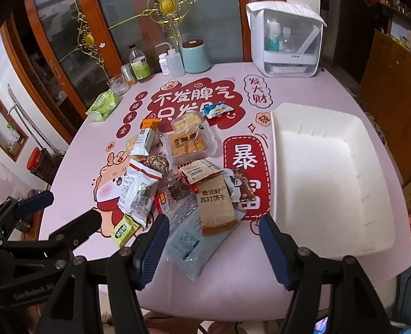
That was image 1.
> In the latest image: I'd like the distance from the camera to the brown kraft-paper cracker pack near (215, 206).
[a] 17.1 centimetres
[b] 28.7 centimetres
[b]
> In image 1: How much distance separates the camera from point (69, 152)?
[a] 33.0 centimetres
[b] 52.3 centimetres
[b]
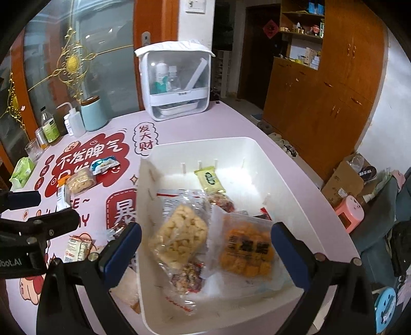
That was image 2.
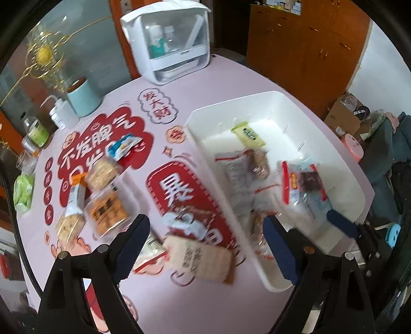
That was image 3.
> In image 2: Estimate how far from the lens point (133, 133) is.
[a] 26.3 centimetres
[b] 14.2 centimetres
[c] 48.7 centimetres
[c]
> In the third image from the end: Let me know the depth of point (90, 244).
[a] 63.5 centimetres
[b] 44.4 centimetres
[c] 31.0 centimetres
[c]
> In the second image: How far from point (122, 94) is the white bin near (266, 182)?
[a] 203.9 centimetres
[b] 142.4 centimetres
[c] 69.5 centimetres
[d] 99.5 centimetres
[c]
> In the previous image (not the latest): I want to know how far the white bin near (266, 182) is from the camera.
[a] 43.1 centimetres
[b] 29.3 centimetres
[b]
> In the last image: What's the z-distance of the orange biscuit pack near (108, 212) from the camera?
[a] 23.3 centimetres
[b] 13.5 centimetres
[a]
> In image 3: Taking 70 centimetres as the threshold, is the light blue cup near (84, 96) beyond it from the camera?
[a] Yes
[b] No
[b]
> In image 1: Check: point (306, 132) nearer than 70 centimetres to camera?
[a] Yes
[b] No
[a]
